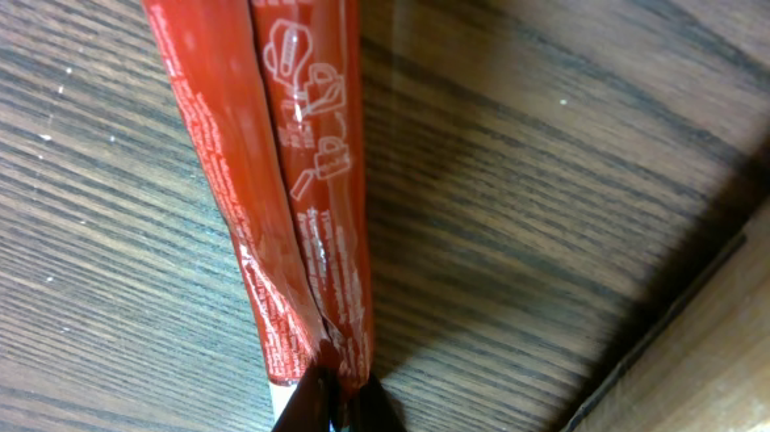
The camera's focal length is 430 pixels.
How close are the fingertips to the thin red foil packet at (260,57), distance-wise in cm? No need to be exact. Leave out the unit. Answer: 7
